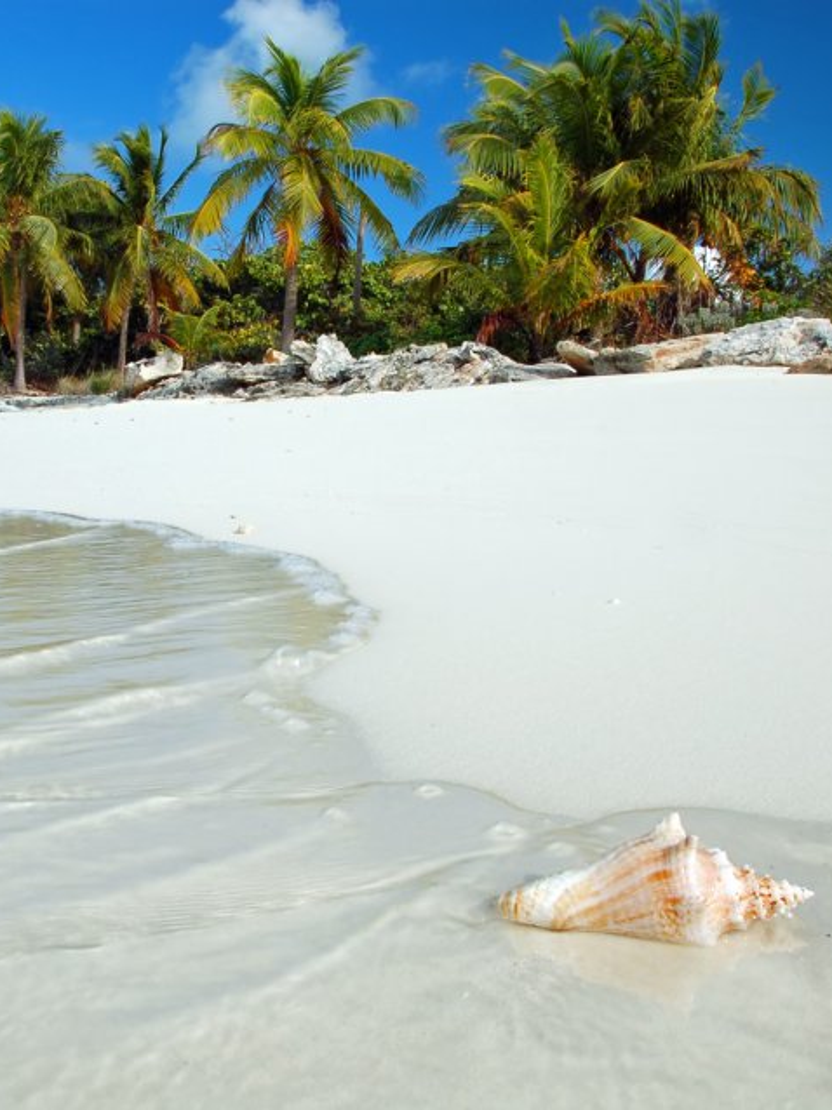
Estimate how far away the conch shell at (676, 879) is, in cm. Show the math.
Edge pixels: (519, 887), (791, 912)
True size: about 34.2 cm
Size in the image = sqrt((791 - 519)^2 + (912 - 887)^2) = 273 px
Focal length: about 970 px
Distance from the camera = focal length * true size / size in the image = 970 * 34.2 / 273 = 121.5 cm
